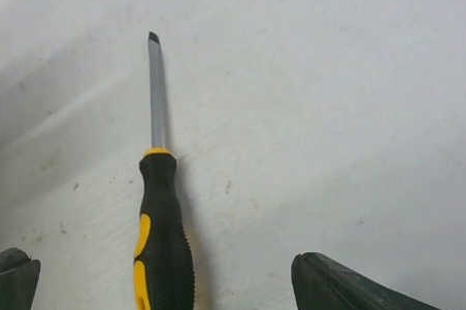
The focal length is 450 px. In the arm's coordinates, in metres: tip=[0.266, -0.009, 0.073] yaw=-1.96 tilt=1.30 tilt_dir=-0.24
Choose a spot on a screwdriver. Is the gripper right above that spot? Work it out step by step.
Screwdriver: pixel (163, 255)
Where the gripper would land: (236, 298)
Offset right in the image ≈ -0.026 m
Offset up in the image ≈ 0.019 m
Image right, in the arm's axes = (cos(yaw), sin(yaw)) = (cos(-1.96), sin(-1.96)) = (-0.379, -0.925)
Image up, in the arm's axes = (-sin(yaw), cos(yaw)) = (0.925, -0.379)
Move = offset right × image right + offset up × image up = -0.026 × (-0.379, -0.925) + 0.019 × (0.925, -0.379) = (0.027, 0.017) m
Target = tip + move = (0.266, -0.009) + (0.027, 0.017) = (0.293, 0.008) m
Length of the move = √(0.027² + 0.017²) = 0.032 m
Lined up (within 0.02 m)? 0.032 ≥ 0.02, so no
